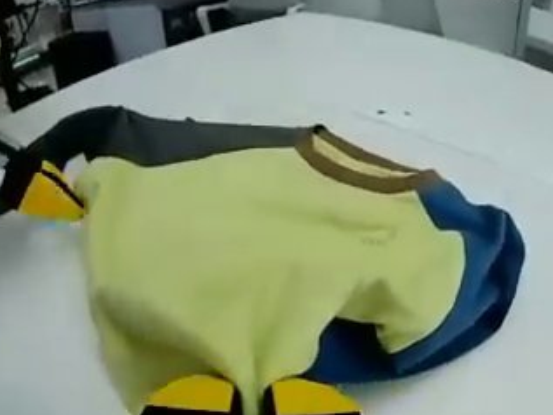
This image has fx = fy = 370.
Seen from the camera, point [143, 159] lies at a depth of 321 mm.
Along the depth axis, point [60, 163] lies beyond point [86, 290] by 121 mm.
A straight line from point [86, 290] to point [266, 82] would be 378 mm long.
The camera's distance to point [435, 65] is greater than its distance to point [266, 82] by 100 mm.
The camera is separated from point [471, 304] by 170 mm.
